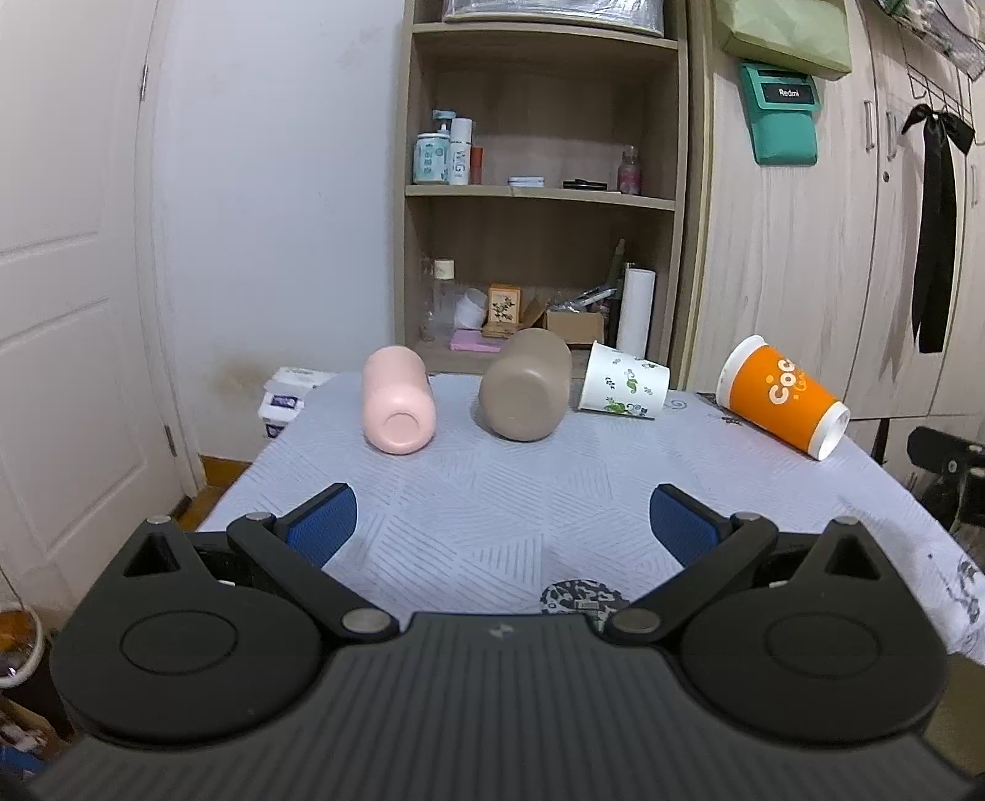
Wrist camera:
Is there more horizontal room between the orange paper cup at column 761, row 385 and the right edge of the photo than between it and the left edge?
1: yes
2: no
2
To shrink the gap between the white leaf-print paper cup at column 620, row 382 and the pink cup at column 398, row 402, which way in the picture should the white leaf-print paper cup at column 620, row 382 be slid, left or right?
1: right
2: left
2
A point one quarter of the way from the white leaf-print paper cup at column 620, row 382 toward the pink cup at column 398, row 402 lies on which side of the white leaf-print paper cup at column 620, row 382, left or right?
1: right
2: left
2
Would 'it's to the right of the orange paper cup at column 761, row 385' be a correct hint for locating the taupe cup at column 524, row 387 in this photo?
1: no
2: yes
1
